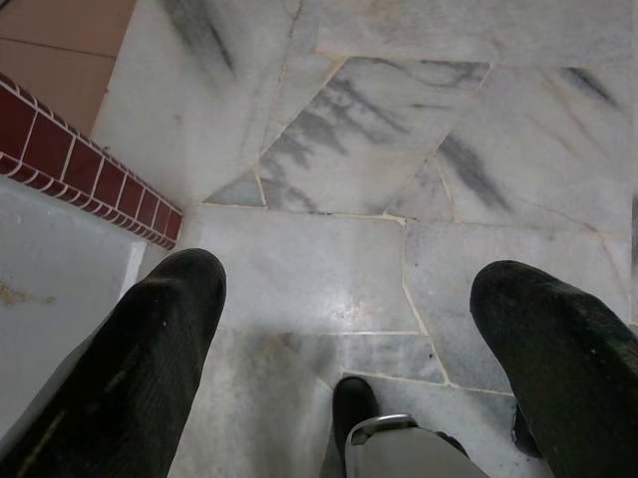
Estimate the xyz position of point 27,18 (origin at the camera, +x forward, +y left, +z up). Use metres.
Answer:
(0.808, 0.595, 0.444)

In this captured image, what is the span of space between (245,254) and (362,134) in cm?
29.7

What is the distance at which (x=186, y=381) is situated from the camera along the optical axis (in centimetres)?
7.8

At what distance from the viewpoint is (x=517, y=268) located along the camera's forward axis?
90 millimetres

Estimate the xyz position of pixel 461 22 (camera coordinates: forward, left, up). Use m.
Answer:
(0.775, -0.263, 0.419)

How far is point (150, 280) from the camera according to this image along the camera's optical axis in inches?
3.09

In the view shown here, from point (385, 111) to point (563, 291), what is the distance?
2.329 ft

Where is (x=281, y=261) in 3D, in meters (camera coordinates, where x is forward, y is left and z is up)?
(0.682, 0.071, -0.037)

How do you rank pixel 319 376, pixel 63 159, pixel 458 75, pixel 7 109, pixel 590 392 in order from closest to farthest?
pixel 590 392, pixel 7 109, pixel 63 159, pixel 319 376, pixel 458 75

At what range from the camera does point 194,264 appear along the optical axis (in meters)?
0.092

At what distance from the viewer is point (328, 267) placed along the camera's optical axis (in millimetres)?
678

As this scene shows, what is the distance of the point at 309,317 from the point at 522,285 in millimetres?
594

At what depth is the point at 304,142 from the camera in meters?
0.728

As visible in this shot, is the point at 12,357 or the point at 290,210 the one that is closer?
the point at 12,357

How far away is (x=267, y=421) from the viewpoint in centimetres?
63.3

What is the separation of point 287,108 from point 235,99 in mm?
98

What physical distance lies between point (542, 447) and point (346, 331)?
59.0 centimetres

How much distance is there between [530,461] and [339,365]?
0.322 metres

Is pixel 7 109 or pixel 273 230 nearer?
pixel 7 109

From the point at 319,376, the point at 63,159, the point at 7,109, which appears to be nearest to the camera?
the point at 7,109

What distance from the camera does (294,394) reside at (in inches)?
25.22

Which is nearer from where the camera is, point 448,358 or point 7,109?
point 7,109

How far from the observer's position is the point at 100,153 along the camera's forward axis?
43.8 cm
